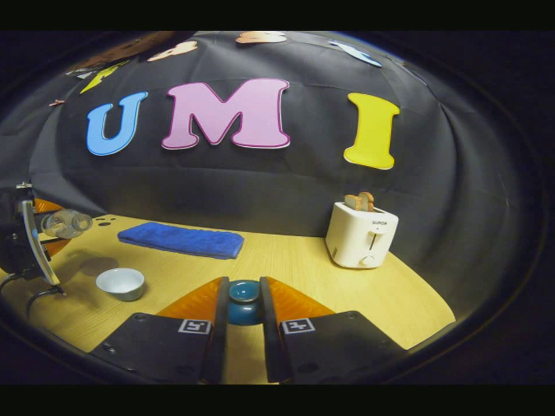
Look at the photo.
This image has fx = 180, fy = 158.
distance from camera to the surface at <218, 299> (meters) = 0.091
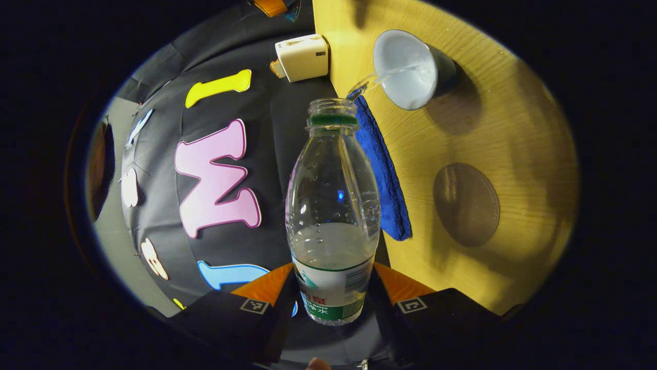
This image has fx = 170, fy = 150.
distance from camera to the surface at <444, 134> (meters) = 0.108
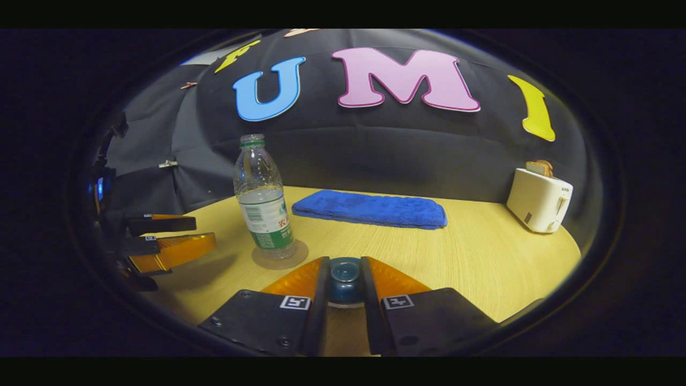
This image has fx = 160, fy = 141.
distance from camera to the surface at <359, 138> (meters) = 0.401
